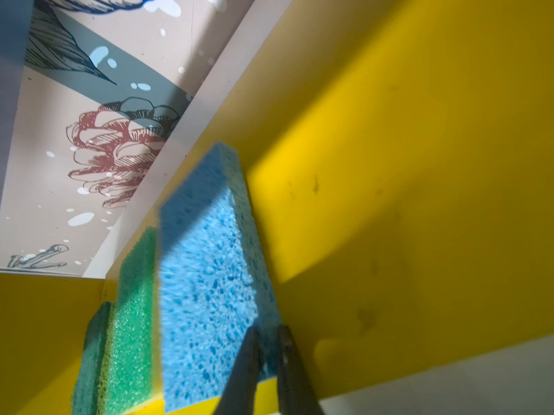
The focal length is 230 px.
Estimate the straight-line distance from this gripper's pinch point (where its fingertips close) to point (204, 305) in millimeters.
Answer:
37

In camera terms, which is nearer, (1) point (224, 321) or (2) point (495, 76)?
(2) point (495, 76)

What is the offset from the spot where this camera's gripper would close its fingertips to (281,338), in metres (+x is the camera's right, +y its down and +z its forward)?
(0.005, -0.005, -0.010)

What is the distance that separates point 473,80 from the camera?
7.3 cm

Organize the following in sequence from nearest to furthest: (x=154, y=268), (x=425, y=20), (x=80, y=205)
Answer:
(x=425, y=20) → (x=154, y=268) → (x=80, y=205)

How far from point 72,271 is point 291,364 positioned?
790 millimetres

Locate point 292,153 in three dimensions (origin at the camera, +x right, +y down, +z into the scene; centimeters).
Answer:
(0.8, -2.6, 12.0)

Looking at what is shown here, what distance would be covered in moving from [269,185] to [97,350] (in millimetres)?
240

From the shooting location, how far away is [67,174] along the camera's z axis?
39.2cm

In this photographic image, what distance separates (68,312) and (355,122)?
1.252 ft

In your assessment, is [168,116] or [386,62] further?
[168,116]

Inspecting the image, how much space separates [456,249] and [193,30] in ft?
1.11

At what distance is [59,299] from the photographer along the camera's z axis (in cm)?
28.1

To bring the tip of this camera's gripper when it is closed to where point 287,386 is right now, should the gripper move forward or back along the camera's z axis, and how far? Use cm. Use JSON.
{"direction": "back", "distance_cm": 2.9}

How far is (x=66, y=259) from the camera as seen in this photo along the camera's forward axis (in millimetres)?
570

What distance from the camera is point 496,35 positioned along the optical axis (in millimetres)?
71

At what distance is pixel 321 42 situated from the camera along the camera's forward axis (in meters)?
0.12

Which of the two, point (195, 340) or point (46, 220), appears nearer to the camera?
point (195, 340)

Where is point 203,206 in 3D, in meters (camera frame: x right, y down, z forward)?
(-0.042, 0.000, 0.132)

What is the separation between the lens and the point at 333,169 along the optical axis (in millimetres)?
100

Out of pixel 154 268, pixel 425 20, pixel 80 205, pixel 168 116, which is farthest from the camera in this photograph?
pixel 80 205

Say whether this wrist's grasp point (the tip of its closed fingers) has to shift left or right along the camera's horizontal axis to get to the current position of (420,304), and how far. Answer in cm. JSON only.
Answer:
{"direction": "right", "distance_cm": 4.5}

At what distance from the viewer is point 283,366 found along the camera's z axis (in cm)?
7.5

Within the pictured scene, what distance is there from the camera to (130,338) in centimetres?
16.8

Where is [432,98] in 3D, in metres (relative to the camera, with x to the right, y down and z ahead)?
(0.052, -0.034, 0.080)

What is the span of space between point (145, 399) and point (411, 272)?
0.17m

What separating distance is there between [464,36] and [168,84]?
0.34 metres
